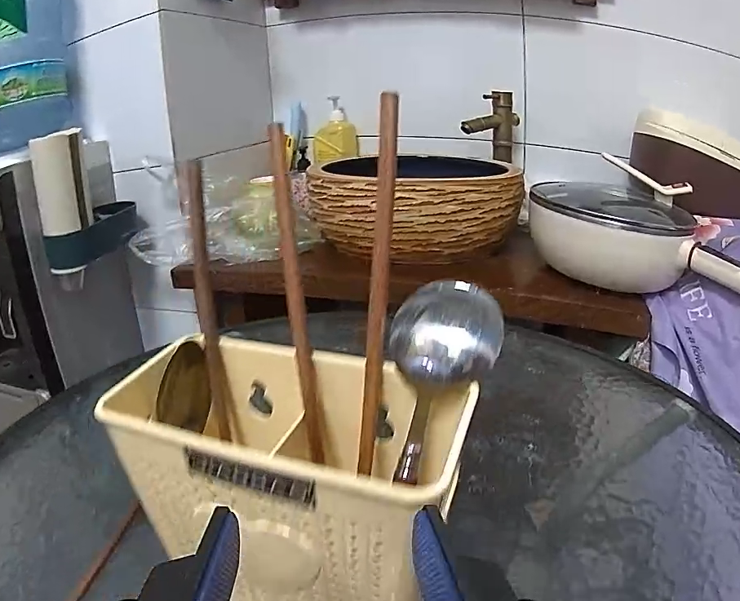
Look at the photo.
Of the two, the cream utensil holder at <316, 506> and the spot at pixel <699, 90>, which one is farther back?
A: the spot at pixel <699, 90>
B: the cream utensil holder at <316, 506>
A
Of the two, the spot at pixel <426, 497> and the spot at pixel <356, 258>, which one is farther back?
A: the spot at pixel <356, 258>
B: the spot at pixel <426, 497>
A
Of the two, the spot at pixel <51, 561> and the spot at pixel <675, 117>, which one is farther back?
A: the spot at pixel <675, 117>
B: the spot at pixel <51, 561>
A
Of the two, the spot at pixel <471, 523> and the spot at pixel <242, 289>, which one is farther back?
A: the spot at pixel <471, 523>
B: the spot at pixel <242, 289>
B
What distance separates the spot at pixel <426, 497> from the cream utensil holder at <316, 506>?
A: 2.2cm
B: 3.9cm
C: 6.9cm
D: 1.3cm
B
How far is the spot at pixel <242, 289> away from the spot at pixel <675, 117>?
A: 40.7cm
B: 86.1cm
B
